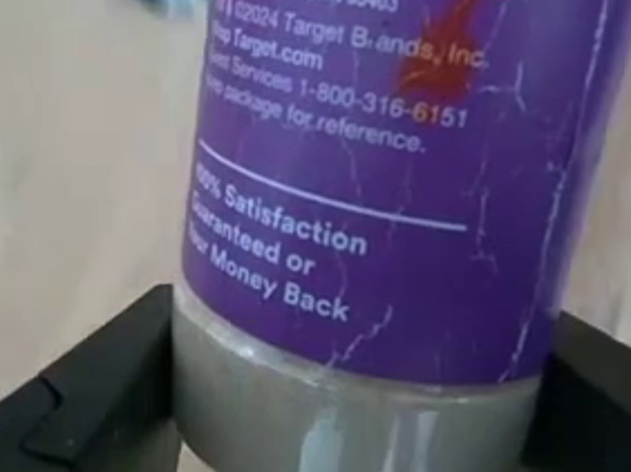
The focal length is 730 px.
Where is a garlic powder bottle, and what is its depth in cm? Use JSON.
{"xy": [394, 106], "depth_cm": 6.6}
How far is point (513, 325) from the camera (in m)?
0.072
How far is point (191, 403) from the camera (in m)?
0.083
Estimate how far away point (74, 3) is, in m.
0.188
